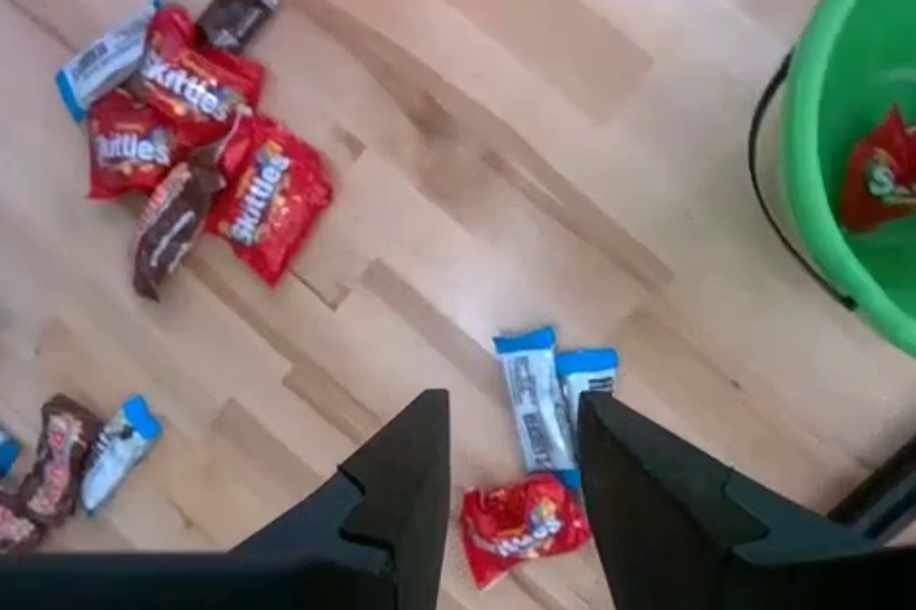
the dark brown candy bar at (x=245, y=4) left-right relation to gripper ... Left.
the dark brown candy bar at (x=245, y=4) z distance from camera ... 0.351 meters.
the dark brown candy bar at (x=245, y=4) vertical displacement from fingertip boresight, wrist camera ... Up 0.099 meters.
